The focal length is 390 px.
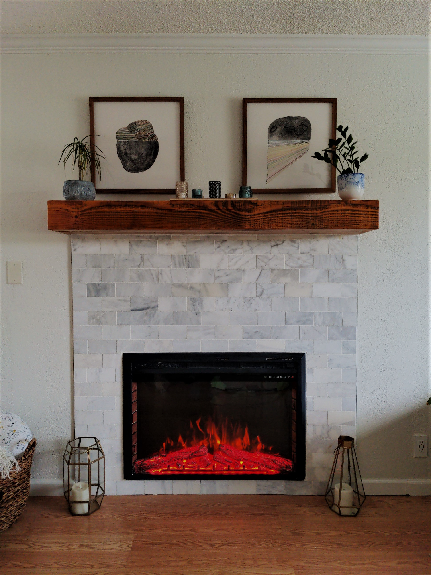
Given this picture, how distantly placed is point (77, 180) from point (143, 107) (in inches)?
19.5

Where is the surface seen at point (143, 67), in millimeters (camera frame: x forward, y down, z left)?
(1937, -1097, 361)

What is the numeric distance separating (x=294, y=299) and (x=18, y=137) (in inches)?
64.2

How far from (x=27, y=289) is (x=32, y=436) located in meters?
0.74

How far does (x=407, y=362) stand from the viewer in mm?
2027

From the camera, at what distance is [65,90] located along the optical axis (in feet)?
6.39

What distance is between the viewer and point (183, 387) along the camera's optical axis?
6.64 ft

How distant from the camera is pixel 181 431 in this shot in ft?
6.70

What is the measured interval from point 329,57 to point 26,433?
237 centimetres

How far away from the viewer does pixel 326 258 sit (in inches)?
78.3

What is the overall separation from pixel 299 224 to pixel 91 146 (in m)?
1.10

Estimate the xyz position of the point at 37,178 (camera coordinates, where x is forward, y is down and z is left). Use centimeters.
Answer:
(197, -55, 91)

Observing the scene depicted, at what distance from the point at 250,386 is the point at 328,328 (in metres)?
0.50

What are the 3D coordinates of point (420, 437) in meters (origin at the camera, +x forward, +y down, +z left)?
(2.02, 0.78, -1.07)

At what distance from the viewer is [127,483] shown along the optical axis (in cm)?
200

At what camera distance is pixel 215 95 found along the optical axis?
1.95 m

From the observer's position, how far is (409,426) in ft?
6.66

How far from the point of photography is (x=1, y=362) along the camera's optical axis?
2.01m
